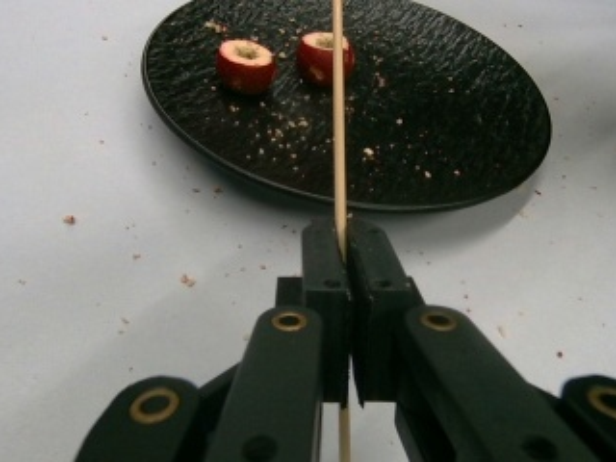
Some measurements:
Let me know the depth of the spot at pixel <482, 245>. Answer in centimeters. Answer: approx. 18.2 centimeters
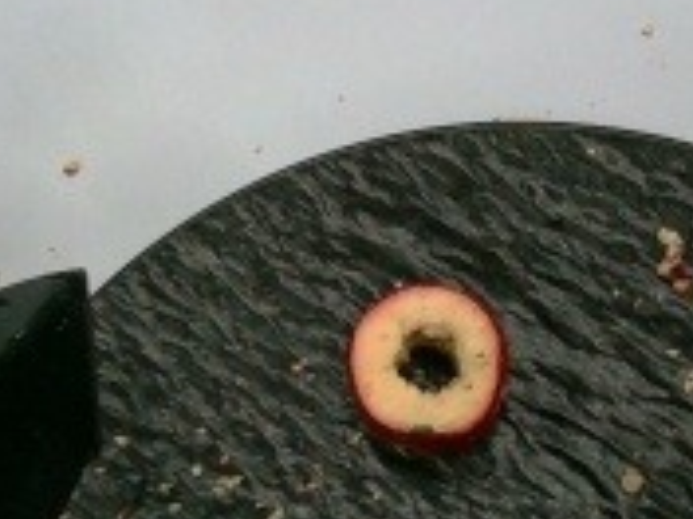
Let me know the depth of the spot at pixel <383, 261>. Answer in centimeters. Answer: approx. 17.1 centimeters
